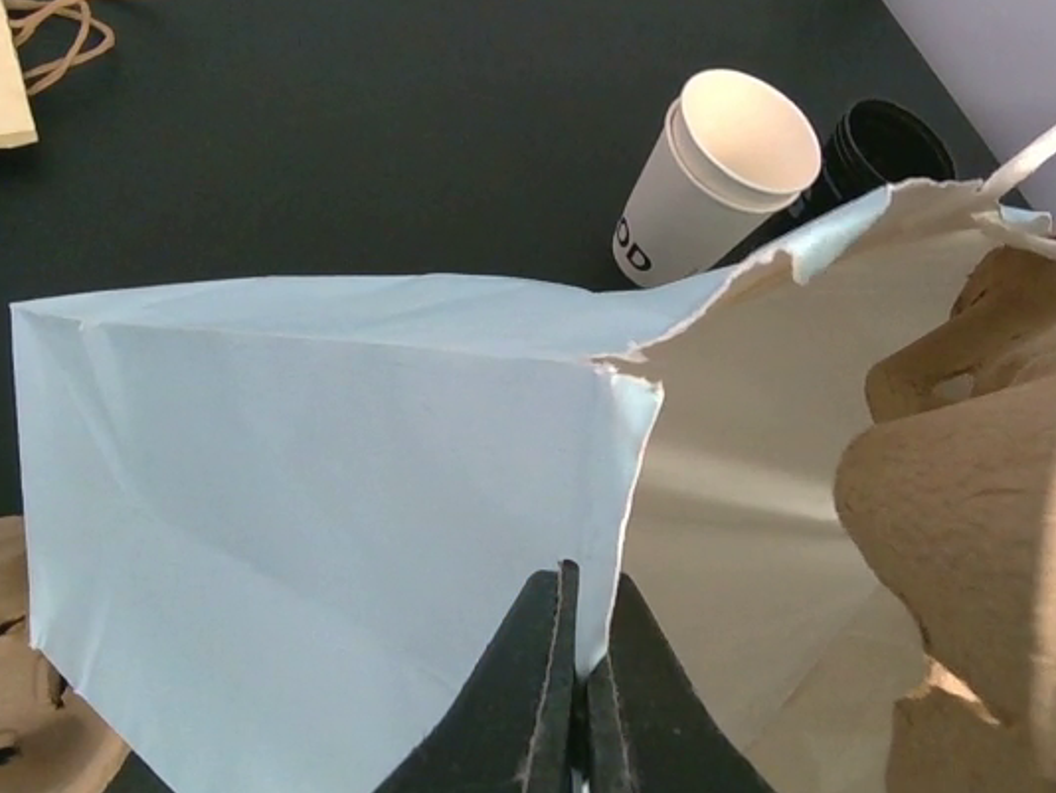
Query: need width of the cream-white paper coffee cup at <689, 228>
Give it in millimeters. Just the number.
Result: 74
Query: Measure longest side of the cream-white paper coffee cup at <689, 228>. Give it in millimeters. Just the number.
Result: 141
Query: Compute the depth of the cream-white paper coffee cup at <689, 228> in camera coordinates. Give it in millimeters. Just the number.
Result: 445
